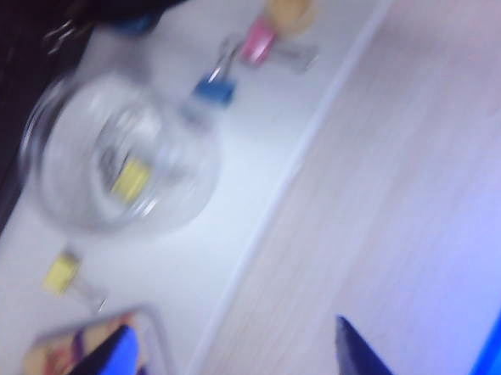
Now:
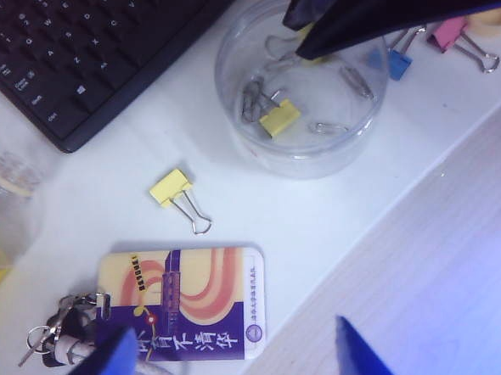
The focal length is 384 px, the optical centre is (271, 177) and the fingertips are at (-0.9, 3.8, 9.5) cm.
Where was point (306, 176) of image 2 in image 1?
[175, 224]
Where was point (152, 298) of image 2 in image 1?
out of view
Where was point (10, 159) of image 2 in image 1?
out of view
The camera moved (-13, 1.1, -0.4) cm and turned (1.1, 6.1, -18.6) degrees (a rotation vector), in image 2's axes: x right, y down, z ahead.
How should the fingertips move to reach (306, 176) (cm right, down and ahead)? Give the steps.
Match in image 1: (175, 224)
Lens distortion: small
Corrected for the turn = (175, 224) rotated by (-1.1, -6.1, 18.6) degrees = (119, 192)
Disparity in x = 119 - 306 = -187 px
Pixels from centre = 119 - 271 = -152 px
Depth = (focal length * move right - pixels from centre * move ahead) / disparity = (384 * (-13) - (-152) * (-0.4)) / (-187) = (-4992 - 60.8) / (-187) = -5052.8 / (-187) = 27.0 cm
Right of the camera = (x - centre x) * depth / focal length = (306 - 271) * 27.0 / 384 = 2.5 cm
Down from the camera = (y - centre y) * depth / focal length = (176 - 177) * 27.0 / 384 = -0.1 cm
From the fingertips = (right, down, depth) - fingertips = (2.5, -0.1, 27.0) - (-0.9, 3.8, 9.5) = (3.4, -3.9, 17.5) cm
Would closing now pinch that exact spot? no
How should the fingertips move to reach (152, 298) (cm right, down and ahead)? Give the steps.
Match in image 1: out of view, so can't triangulate
Depth by eye ~ 25.4 cm
Right of the camera = (x - centre x) * depth / focal length = (152 - 271) * 25.4 / 384 = -7.9 cm
Down from the camera = (y - centre y) * depth / focal length = (298 - 177) * 25.4 / 384 = 8.0 cm
From the fingertips = (right, down, depth) - fingertips = (-7.9, 8.0, 25.4) - (-0.9, 3.8, 9.5) = (-7.0, 4.2, 15.9) cm
Would closing now pinch that exact spot? no
